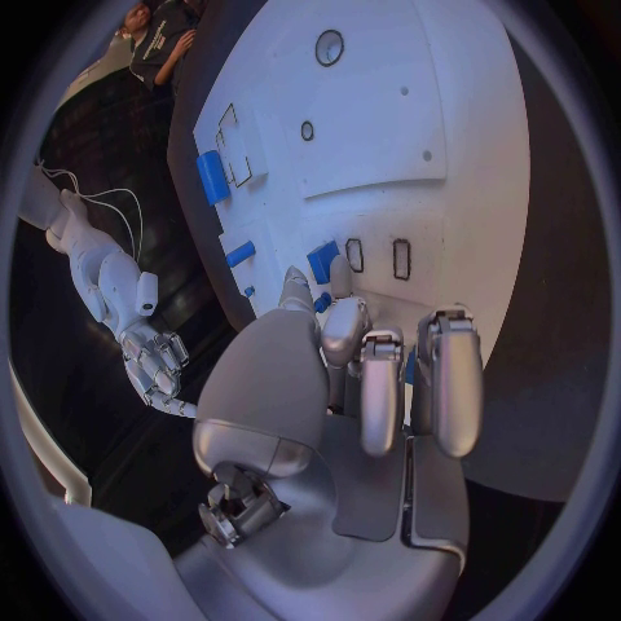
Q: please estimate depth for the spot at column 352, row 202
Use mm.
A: It's 117 millimetres away.
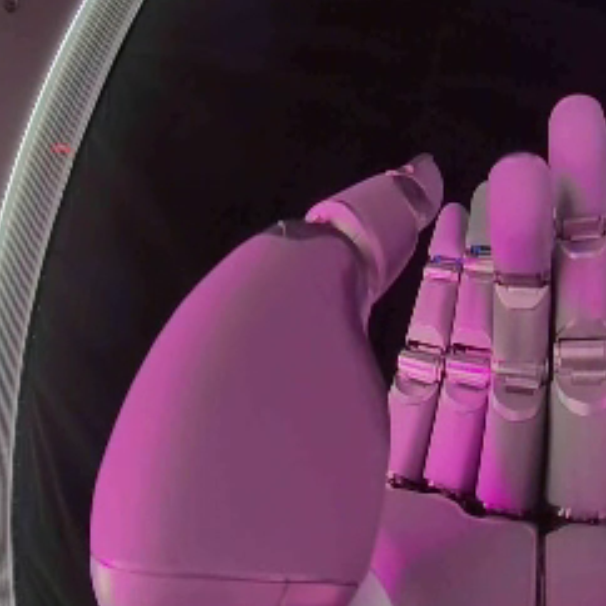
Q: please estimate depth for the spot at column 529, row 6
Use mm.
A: It's 460 millimetres away.
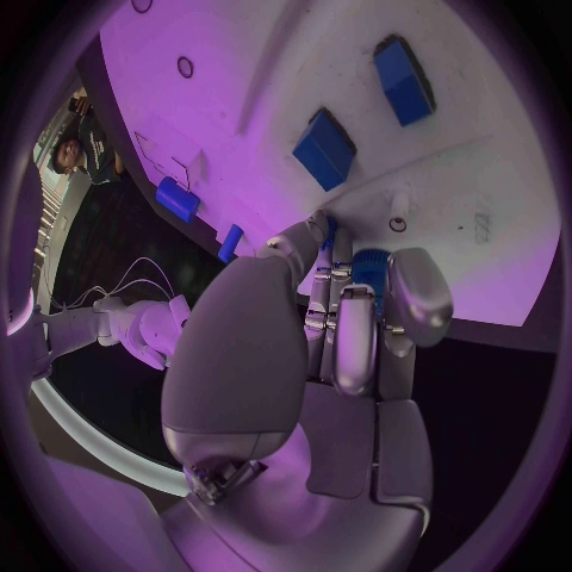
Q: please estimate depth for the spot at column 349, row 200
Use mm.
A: It's 94 millimetres away.
